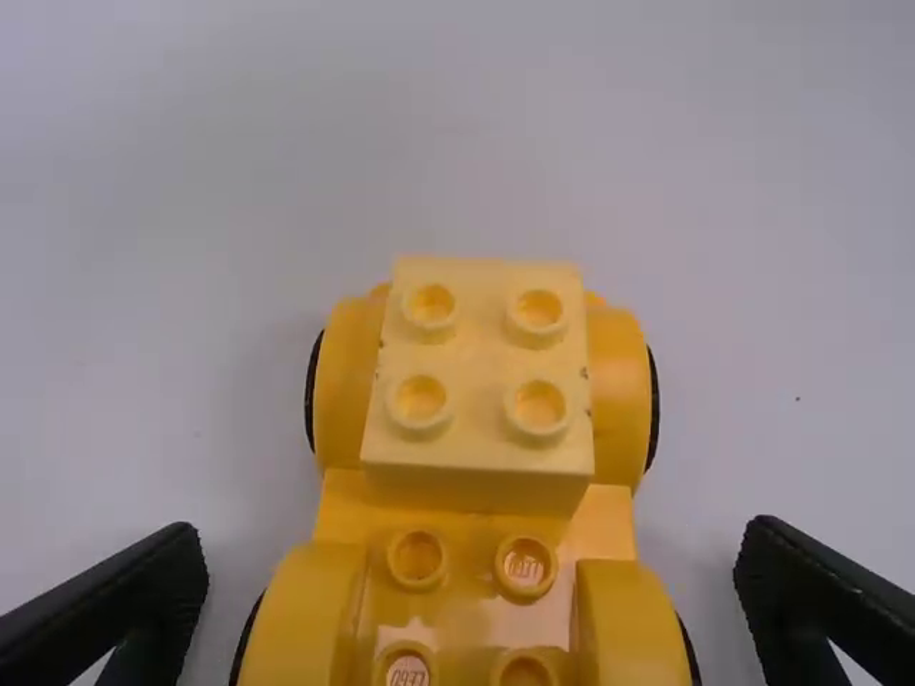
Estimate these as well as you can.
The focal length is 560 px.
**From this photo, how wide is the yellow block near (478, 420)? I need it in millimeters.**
about 32 millimeters

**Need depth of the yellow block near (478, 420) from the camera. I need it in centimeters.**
about 8.0 centimeters

